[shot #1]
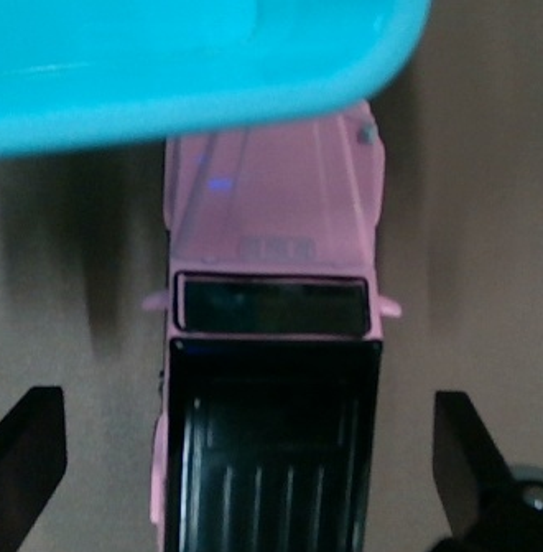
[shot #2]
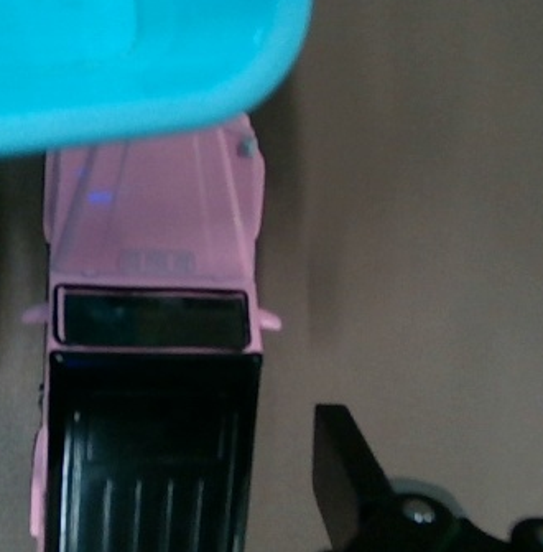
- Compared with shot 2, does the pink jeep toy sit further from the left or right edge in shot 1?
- left
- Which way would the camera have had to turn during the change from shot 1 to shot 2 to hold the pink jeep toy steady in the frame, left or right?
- left
